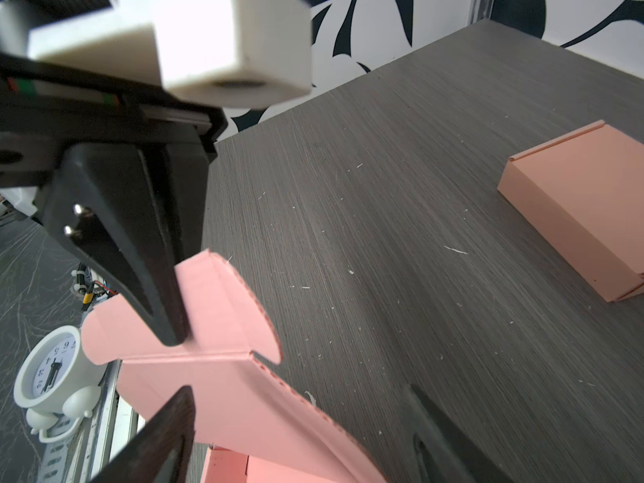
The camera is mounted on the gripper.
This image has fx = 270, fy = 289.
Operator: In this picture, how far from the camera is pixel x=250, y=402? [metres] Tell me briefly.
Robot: Looking through the camera, pixel x=250, y=402 is about 0.110 m away.
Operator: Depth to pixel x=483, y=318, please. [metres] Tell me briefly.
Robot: The distance from the camera to pixel x=483, y=318 is 0.270 m.
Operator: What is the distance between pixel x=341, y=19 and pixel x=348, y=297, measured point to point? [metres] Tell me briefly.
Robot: The distance from pixel x=341, y=19 to pixel x=348, y=297 is 0.545 m.
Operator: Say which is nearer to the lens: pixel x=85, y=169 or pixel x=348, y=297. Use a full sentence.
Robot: Between pixel x=85, y=169 and pixel x=348, y=297, the lens is nearest to pixel x=85, y=169.
